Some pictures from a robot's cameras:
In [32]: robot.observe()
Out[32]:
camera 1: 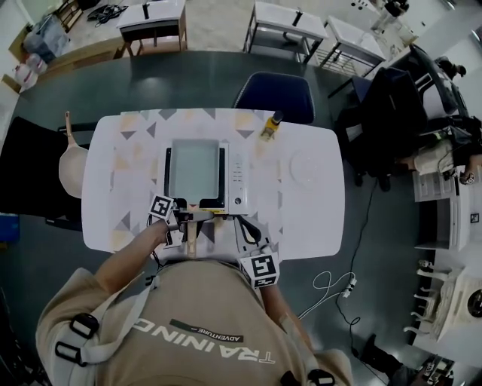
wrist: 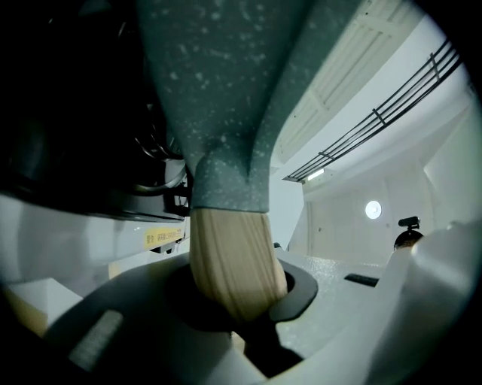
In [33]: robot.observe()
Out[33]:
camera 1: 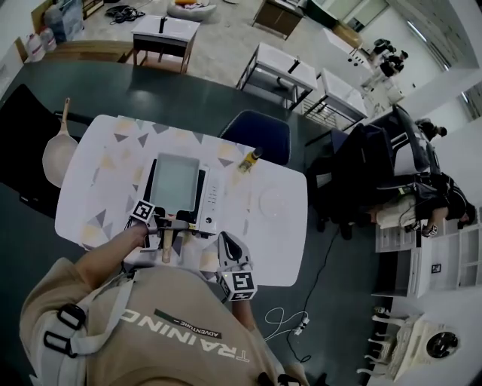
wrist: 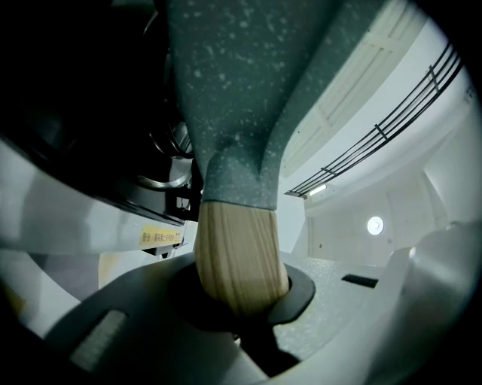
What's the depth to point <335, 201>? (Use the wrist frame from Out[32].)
around 3.27 m
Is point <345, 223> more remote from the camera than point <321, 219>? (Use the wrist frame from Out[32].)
no
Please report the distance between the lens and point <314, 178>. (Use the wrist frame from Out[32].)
around 4.07 m
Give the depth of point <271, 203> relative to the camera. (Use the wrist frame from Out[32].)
around 3.18 m
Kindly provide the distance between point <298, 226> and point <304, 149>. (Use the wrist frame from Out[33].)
around 2.26 m
